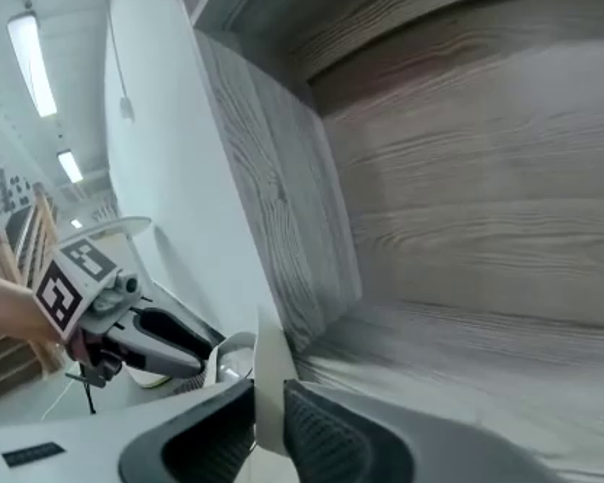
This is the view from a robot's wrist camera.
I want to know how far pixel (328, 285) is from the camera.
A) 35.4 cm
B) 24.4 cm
B

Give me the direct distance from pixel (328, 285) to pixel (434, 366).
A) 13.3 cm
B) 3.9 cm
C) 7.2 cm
A

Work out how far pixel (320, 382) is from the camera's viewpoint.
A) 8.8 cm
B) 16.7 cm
B

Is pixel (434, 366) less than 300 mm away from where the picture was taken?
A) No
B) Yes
B

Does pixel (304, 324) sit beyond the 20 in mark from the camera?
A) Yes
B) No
B

